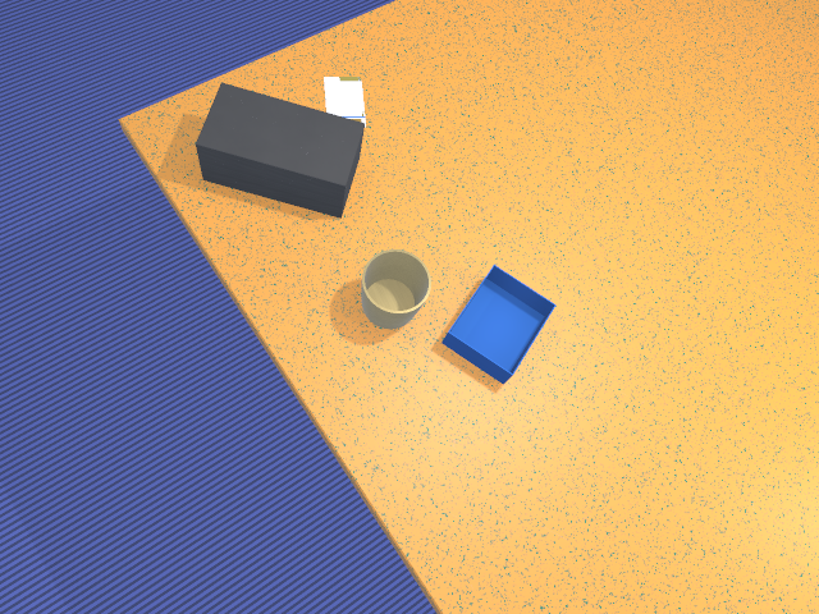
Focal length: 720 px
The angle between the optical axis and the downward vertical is 23 deg.
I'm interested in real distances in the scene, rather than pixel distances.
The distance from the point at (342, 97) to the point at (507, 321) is 16 in.
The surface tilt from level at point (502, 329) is 0 deg.
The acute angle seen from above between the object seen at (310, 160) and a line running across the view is 13 deg.
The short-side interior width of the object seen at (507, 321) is 4 in.
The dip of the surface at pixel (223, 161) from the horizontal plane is 90 deg.
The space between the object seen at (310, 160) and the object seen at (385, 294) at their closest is 4 in.
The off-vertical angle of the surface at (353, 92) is 90 deg.
